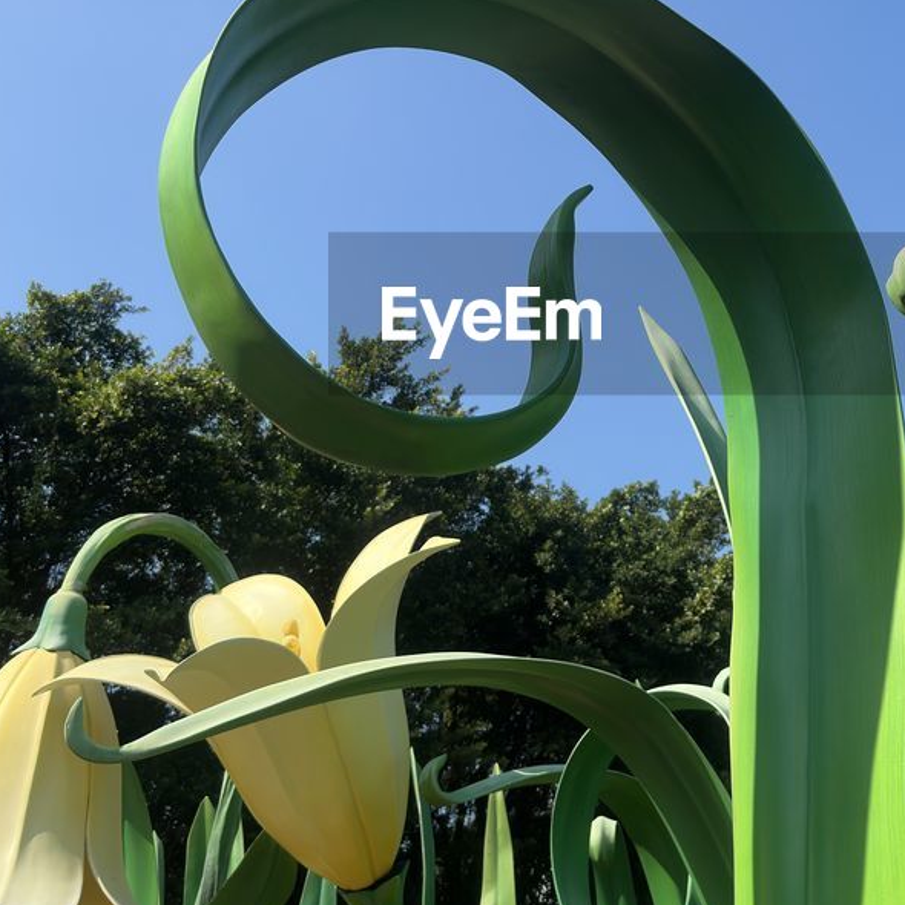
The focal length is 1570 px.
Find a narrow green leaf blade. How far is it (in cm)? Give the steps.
Position in the image: (692, 404)
Opposite edges: (645, 310), (729, 520)
Apparent span = √((729 - 645)² + (520 - 310)²) = 226 px
Real span ≈ 27.9 cm
Depth = focal length · real span / apparent span = 1570 · 27.9 / 226 = 193.8 cm
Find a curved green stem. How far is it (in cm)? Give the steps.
Position in the image: (146, 531)
Opposite edges: (77, 551), (217, 545)
Apparent span = √((217 - 77)² + (551 - 545)²) = 140 px
Real span ≈ 18.6 cm
Depth = focal length · real span / apparent span = 1570 · 18.6 / 140 = 208.6 cm
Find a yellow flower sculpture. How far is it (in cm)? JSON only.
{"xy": [6, 850], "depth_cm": 193.8}
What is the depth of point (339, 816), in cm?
195.4
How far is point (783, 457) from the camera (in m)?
1.294
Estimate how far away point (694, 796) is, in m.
1.341
